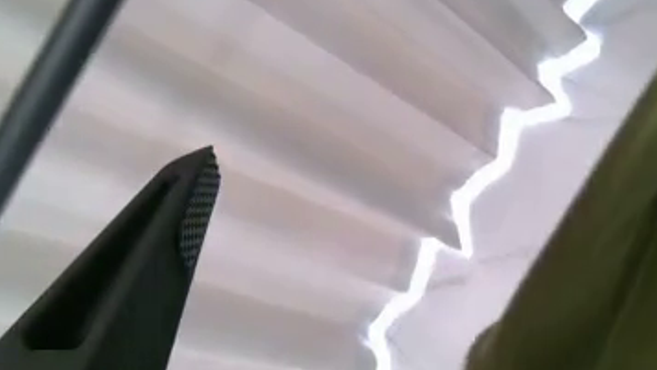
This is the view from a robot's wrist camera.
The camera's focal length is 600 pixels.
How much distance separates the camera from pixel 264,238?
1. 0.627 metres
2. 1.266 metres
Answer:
2
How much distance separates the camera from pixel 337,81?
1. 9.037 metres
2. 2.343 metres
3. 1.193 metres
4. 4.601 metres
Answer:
3
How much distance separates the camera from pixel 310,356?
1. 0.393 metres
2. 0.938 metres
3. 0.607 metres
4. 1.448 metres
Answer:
4
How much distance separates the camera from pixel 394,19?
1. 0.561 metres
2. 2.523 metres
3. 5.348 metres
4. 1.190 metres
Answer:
4
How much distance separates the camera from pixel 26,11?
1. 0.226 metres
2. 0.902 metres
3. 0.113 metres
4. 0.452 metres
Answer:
2
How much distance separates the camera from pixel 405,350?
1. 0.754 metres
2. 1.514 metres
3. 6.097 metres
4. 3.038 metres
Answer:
2
